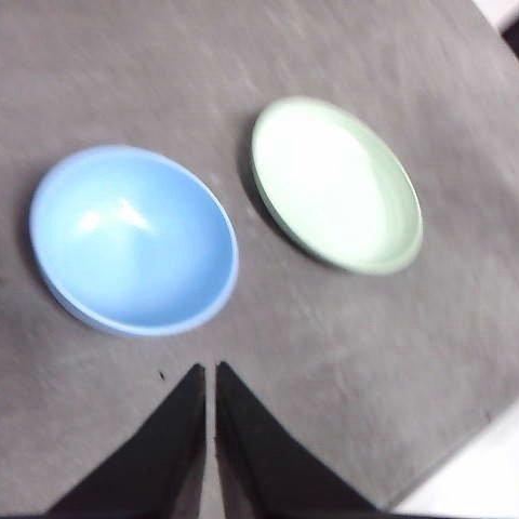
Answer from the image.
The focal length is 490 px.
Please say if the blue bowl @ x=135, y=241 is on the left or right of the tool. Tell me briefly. Left for the blue bowl.
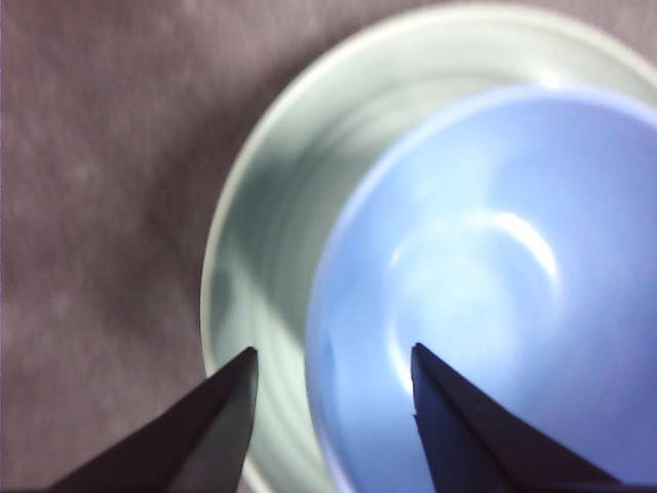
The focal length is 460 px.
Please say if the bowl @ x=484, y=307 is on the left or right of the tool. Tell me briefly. Right for the bowl @ x=484, y=307.
